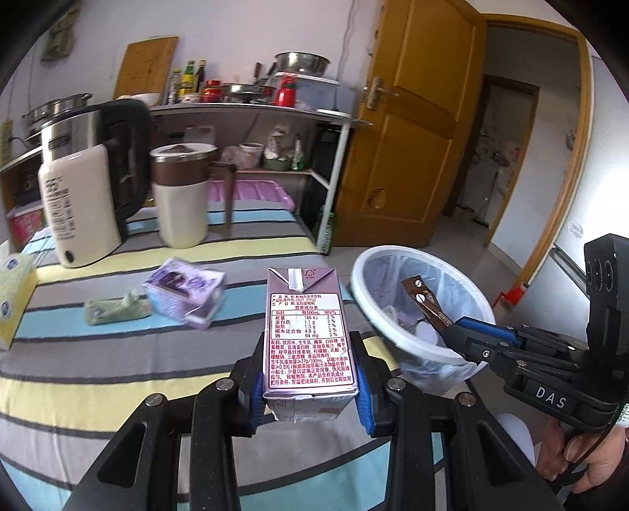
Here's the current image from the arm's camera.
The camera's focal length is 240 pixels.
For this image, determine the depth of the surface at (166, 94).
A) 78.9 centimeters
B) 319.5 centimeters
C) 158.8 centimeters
A)
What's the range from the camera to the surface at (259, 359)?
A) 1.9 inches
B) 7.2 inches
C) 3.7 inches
C)
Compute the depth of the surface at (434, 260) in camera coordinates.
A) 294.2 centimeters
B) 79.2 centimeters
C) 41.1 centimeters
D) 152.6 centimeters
C)
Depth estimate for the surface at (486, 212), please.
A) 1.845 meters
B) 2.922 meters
B)
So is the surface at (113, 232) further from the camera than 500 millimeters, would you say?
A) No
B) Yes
A)
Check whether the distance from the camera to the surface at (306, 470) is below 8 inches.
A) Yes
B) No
A)
